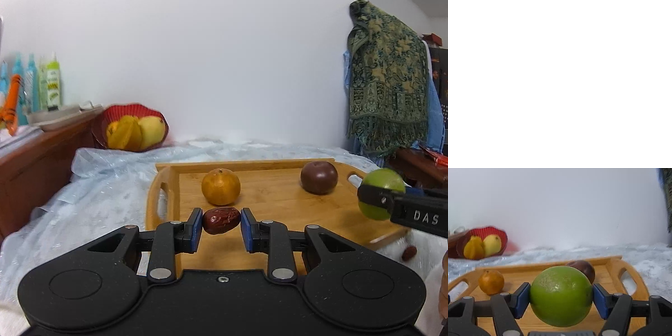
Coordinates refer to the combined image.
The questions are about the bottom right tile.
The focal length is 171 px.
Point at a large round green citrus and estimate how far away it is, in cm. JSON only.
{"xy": [561, 296], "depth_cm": 11.5}
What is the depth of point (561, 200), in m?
0.702
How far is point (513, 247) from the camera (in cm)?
77.8
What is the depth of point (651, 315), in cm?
6.8
